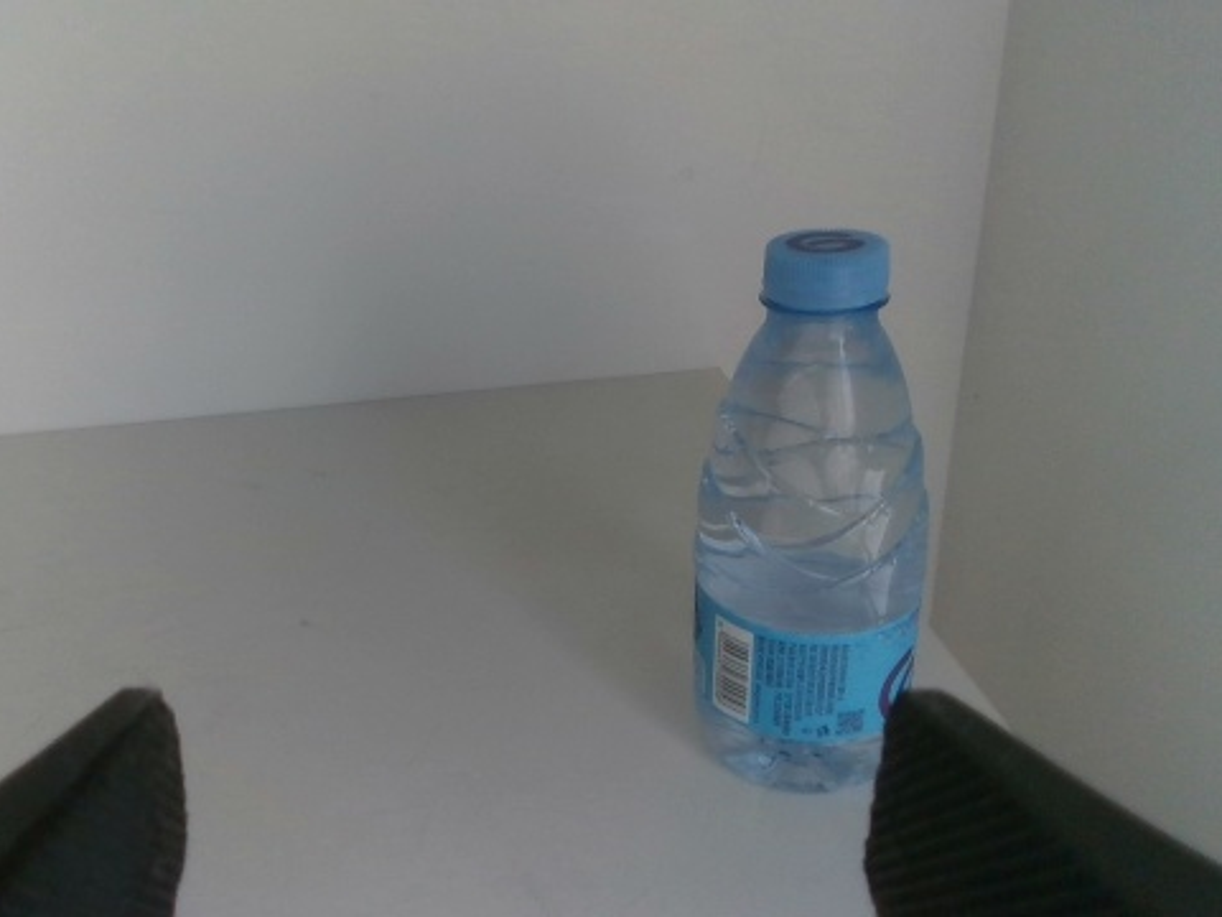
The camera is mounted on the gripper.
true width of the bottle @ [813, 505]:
6.2 centimeters
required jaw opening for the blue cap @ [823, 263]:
3.1 centimeters
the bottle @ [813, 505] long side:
16.4 centimeters
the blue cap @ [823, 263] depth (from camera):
29.9 centimeters
